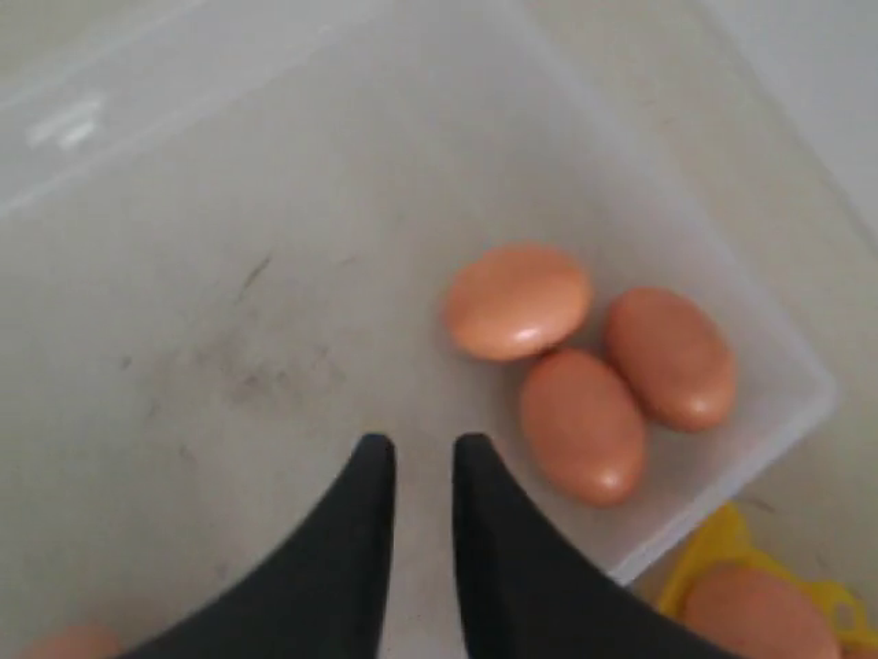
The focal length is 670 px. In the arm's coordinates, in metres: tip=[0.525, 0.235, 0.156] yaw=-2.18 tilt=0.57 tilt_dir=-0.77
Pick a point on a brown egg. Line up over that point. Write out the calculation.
Brown egg: pixel (583, 426)
Going straight down, the gripper lands at: (387, 459)
Offset right in the image ≈ 0.069 m
Offset up in the image ≈ 0.014 m
Image right, in the arm's axes = (cos(yaw), sin(yaw)) = (cos(-2.18), sin(-2.18)) = (-0.572, -0.820)
Image up, in the arm's axes = (-sin(yaw), cos(yaw)) = (0.820, -0.572)
Move = offset right × image right + offset up × image up = 0.069 × (-0.572, -0.820) + 0.014 × (0.820, -0.572) = (-0.028, -0.065) m
Goal = tip + move = (0.525, 0.235) + (-0.028, -0.065) = (0.497, 0.170) m
Length of the move = √((-0.028)² + (-0.065)²) = 0.071 m
Lined up already (within 0.02 m)? 0.071 ≥ 0.02, so no
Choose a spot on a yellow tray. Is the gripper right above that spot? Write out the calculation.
Yellow tray: pixel (720, 541)
Going straight down, the gripper lands at: (387, 459)
Offset right in the image ≈ 0.131 m
Offset up in the image ≈ -0.029 m
Image right, in the arm's axes = (cos(yaw), sin(yaw)) = (cos(-2.18), sin(-2.18)) = (-0.572, -0.820)
Image up, in the arm's axes = (-sin(yaw), cos(yaw)) = (0.820, -0.572)
Move = offset right × image right + offset up × image up = 0.131 × (-0.572, -0.820) + (-0.029) × (0.820, -0.572) = (-0.099, -0.091) m
Goal = tip + move = (0.525, 0.235) + (-0.099, -0.091) = (0.426, 0.144) m
Length of the move = √((-0.099)² + (-0.091)²) = 0.134 m
Lined up (within 0.02 m)? 0.134 ≥ 0.02, so no
